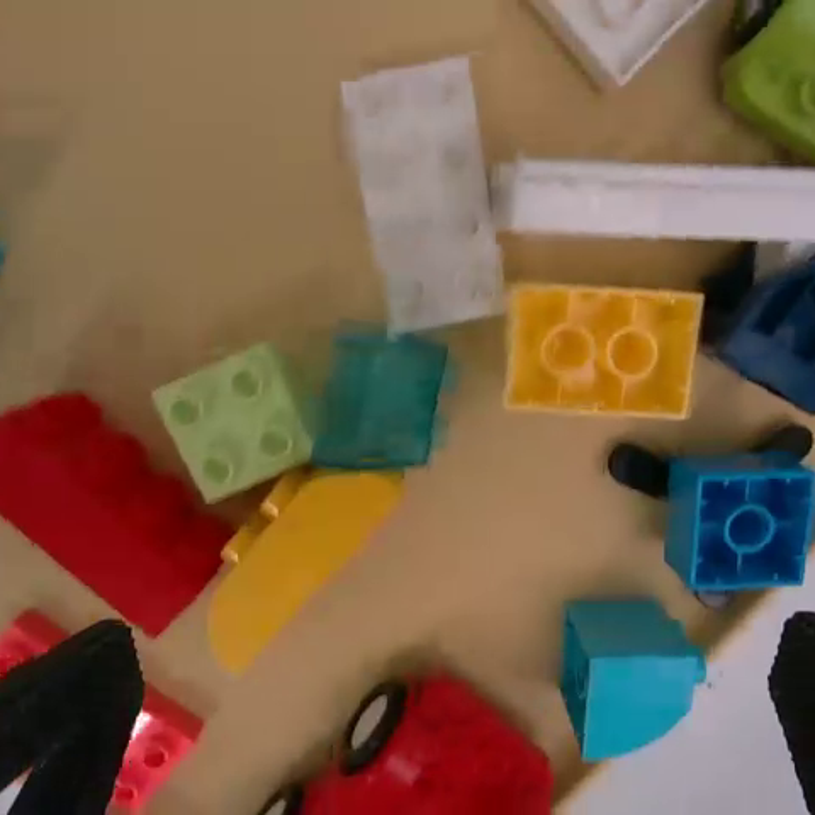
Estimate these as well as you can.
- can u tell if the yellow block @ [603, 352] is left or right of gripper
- right
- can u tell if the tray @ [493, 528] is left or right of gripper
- right
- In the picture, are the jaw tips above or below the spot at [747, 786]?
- above
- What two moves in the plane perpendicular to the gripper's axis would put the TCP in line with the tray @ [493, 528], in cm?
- 1.1 cm to the right / 4.8 cm down
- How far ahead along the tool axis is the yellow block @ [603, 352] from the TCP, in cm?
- 8.6 cm
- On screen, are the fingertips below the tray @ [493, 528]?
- yes
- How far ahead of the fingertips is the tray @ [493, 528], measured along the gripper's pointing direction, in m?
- 0.096 m
